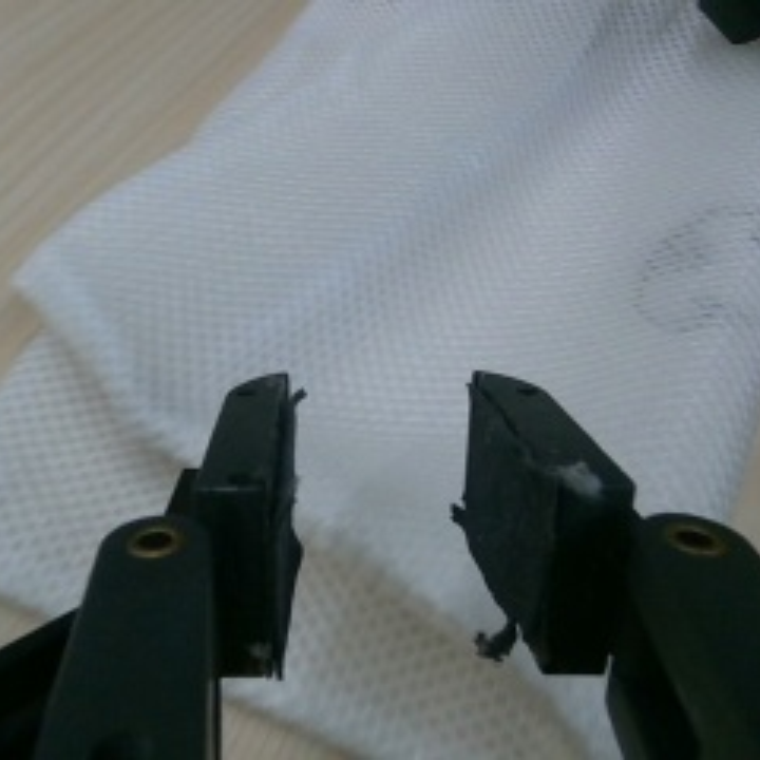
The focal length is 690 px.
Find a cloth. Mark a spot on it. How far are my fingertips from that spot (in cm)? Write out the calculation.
Where the fingertips would meet: at (384, 425), depth ≈ 11.4 cm
Cloth: at (501, 188), depth ≈ 23.9 cm
Ahead = object depth − fingertip depth = 23.9 − 11.4 = 12.5 cm
Right of the fingertips ≈ 5.1 cm
Down from the fingertips ≈ -7.4 cm
Straight-line distance = √(ahead² + right² + down²) = √(12.5² + 5.1² + (-7.4)²) = 15.4 cm
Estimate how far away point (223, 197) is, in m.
0.226
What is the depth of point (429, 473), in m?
0.180
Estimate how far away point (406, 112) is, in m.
0.256
